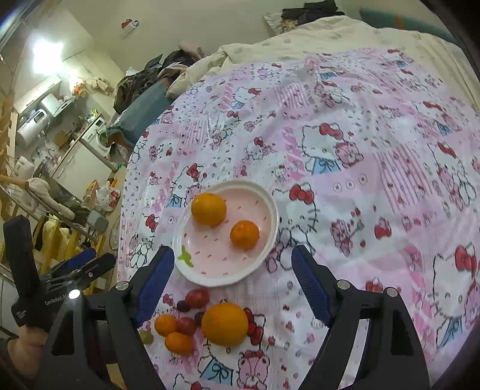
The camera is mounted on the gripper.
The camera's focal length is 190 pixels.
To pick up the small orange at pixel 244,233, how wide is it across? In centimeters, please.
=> approximately 4.3 centimeters
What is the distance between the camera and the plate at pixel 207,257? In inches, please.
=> approximately 12.1 inches
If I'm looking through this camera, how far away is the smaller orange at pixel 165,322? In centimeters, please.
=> approximately 23.6 centimeters
